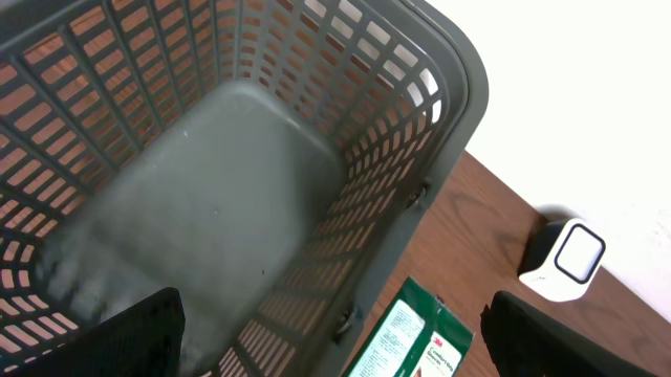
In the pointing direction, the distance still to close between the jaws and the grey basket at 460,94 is eight inches.
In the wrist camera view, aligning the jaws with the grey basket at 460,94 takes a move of four inches right and one inch up.
